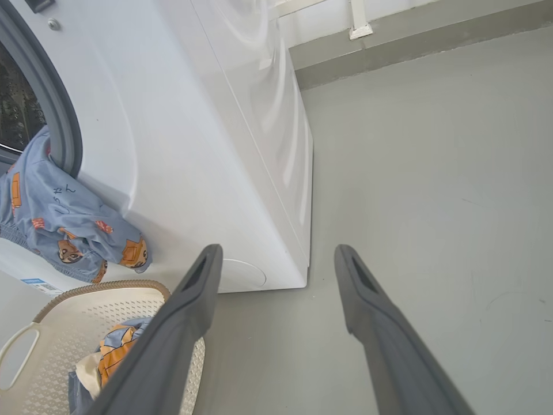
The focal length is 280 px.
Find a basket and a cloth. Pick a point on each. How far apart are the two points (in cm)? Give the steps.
Basket: pixel (71, 324), depth ≈ 48.3 cm
Cloth: pixel (53, 218), depth ≈ 31.5 cm
Difference in the image plane ≈ 22.1 cm
Depth difference = 48.3 - 31.5 = 16.8 cm
Total distance = √(difference in the image plane² + depth difference²) = √(22.1² + 16.8²) = 27.8 cm
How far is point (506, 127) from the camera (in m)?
0.54
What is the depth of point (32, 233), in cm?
32.1
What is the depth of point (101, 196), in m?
0.35
